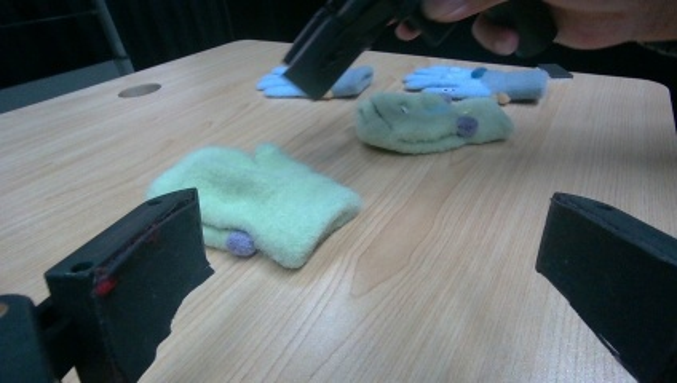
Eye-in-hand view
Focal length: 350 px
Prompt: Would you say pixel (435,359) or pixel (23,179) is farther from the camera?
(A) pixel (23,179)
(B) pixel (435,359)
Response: A

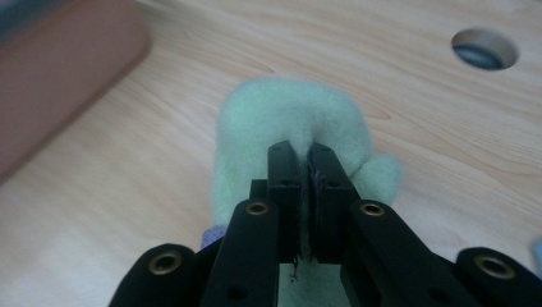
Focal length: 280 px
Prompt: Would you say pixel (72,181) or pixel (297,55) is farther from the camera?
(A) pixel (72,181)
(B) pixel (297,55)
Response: B

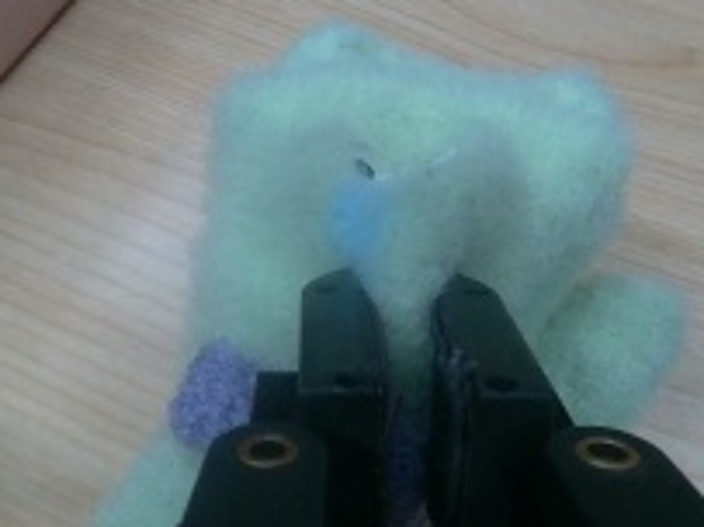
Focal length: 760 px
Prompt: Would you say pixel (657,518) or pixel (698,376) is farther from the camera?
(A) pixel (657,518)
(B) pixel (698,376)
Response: B

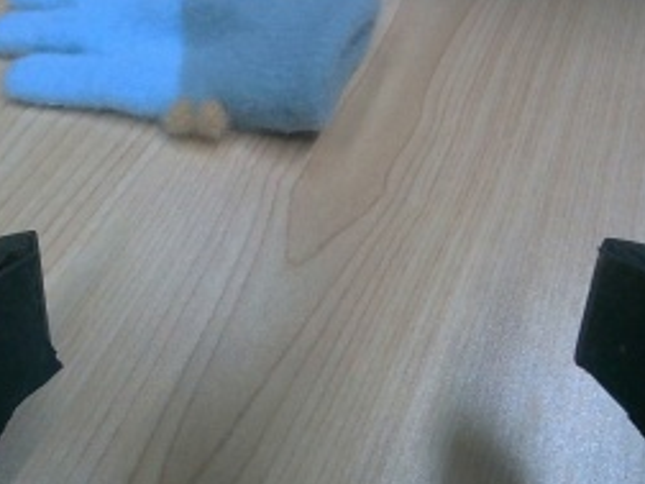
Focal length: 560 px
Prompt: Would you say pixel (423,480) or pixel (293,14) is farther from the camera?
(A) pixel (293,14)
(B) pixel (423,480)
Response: A

